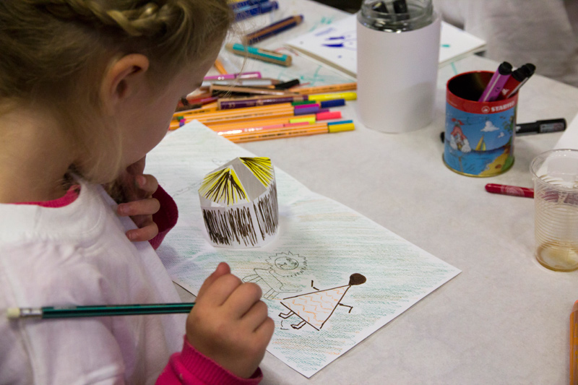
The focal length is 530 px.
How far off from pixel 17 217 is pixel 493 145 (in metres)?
0.55

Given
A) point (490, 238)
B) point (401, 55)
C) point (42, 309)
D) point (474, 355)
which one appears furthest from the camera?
point (401, 55)

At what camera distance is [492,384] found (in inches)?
17.9

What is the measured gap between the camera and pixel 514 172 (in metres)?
0.71

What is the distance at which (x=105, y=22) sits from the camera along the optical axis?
1.20 feet

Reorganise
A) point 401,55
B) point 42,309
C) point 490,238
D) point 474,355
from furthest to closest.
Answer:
1. point 401,55
2. point 490,238
3. point 474,355
4. point 42,309

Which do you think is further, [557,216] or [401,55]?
[401,55]

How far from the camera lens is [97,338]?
40 cm

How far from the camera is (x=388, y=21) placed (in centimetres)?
73

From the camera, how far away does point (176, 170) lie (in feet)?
2.53

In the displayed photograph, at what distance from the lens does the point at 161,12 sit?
0.38 metres

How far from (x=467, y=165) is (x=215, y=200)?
13.3 inches

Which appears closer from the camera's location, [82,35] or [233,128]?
[82,35]

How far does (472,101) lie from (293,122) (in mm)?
297

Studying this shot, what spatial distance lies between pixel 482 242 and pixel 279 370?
0.92 feet

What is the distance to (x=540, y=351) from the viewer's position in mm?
479

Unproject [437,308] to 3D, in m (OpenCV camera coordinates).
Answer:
(0.15, 0.12, 0.53)

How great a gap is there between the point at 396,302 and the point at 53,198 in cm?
34

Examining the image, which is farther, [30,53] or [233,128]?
[233,128]

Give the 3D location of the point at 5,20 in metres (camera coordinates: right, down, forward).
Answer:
(-0.20, -0.12, 0.37)

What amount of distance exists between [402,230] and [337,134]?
0.82 ft

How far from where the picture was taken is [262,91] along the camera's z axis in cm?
90

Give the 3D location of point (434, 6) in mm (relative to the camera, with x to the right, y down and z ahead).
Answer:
(220, -281, 798)
